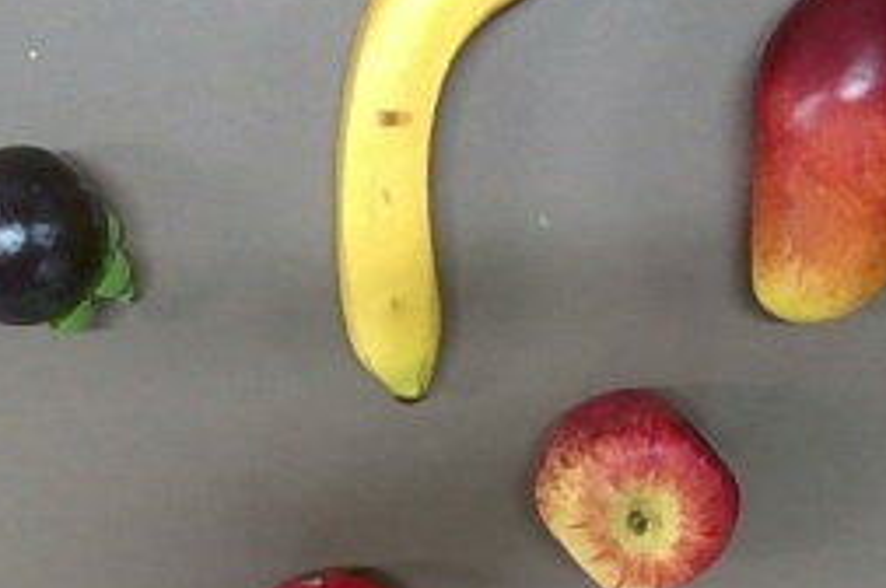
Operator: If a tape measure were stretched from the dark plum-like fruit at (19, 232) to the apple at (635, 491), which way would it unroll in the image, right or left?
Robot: right
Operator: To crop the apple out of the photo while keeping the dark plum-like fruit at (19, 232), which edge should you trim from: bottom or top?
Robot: bottom
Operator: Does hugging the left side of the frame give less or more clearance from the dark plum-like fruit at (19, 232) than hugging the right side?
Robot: less
